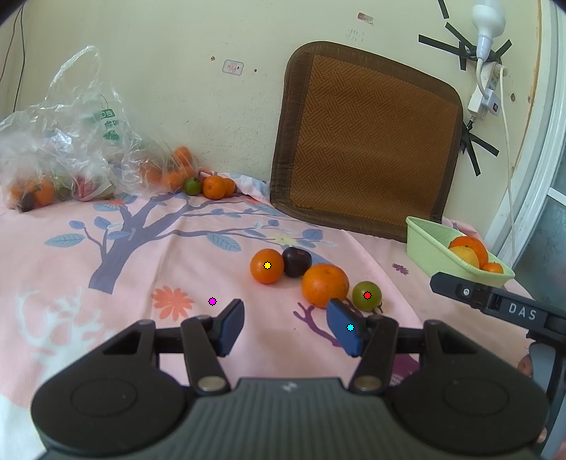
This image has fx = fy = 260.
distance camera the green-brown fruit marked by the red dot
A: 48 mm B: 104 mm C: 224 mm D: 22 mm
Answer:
C
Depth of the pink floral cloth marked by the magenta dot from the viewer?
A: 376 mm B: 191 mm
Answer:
B
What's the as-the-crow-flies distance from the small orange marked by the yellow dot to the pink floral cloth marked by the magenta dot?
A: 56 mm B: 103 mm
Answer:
A
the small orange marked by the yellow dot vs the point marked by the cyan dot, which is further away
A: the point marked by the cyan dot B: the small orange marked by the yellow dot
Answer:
B
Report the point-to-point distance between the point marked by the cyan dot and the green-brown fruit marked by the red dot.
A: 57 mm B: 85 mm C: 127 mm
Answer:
C
